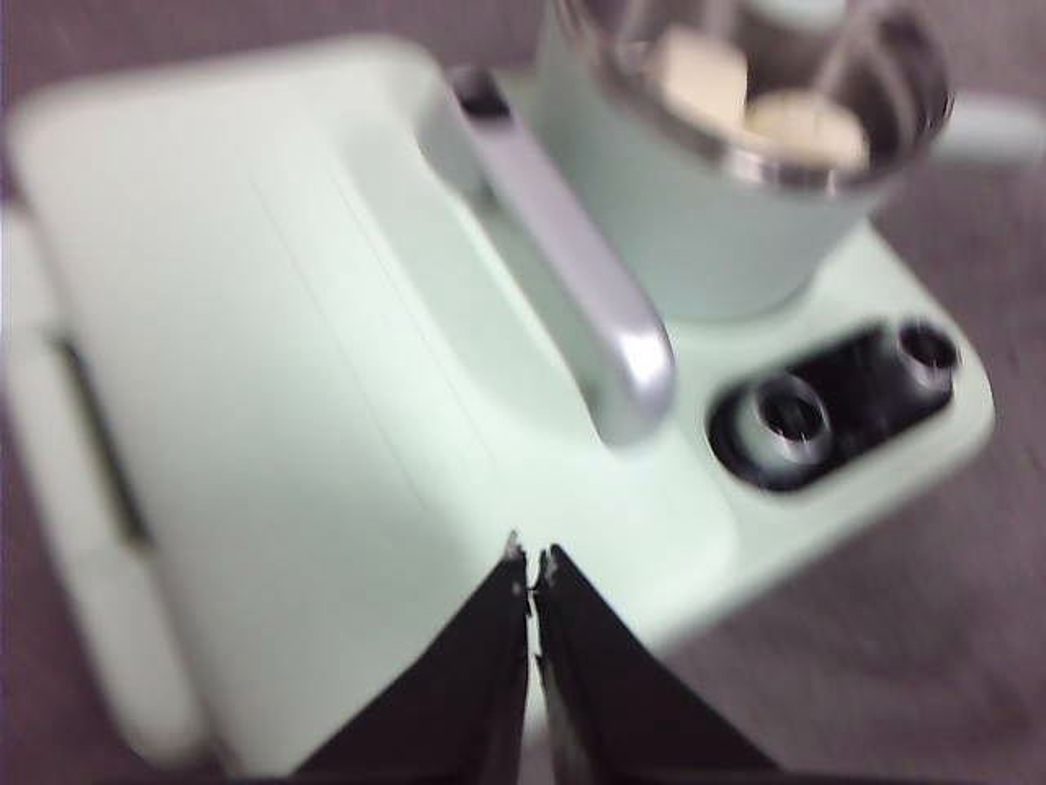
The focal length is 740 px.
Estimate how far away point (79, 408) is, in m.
0.23
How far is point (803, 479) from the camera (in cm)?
29.1
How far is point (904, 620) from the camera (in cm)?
33.6
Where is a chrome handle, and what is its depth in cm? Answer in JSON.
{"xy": [605, 326], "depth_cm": 22.4}
